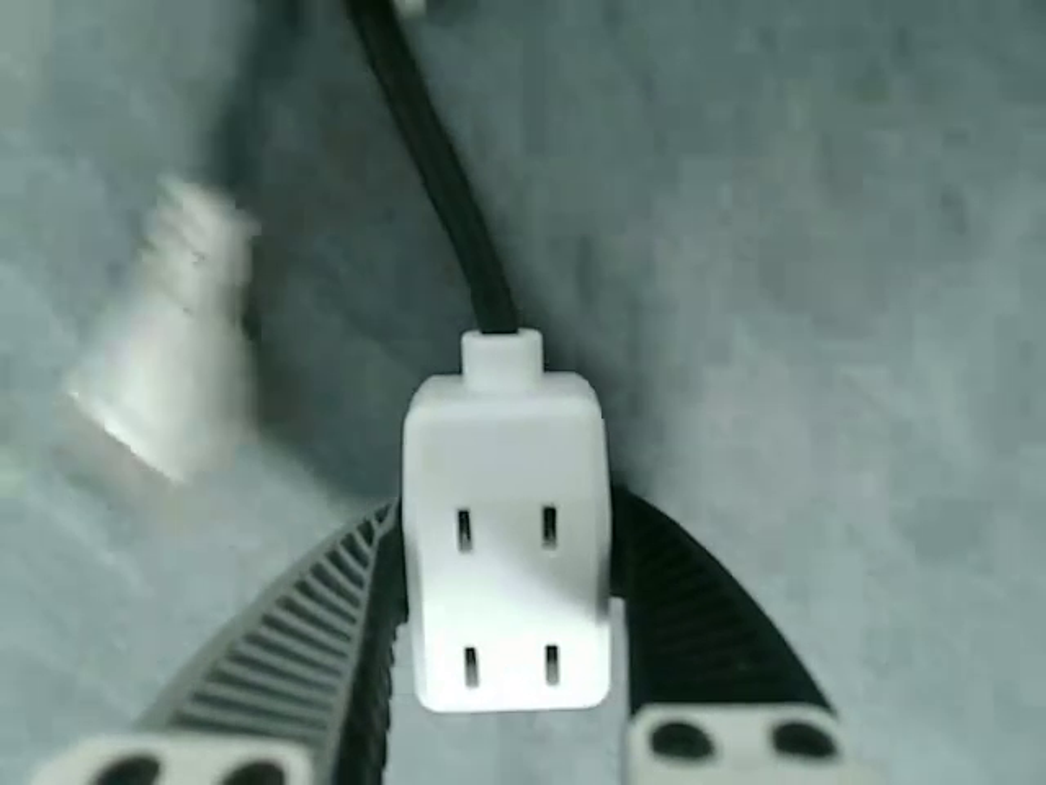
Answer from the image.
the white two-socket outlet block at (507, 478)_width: 31 millimetres.
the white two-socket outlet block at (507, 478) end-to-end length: 60 millimetres.
